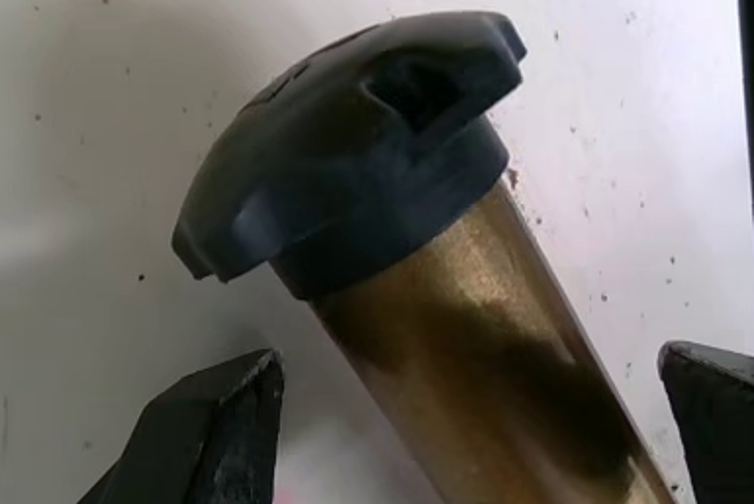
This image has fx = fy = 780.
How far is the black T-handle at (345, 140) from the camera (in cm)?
8.3
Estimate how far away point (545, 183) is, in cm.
14.2
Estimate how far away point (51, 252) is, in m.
0.092
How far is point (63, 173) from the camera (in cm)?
9.4
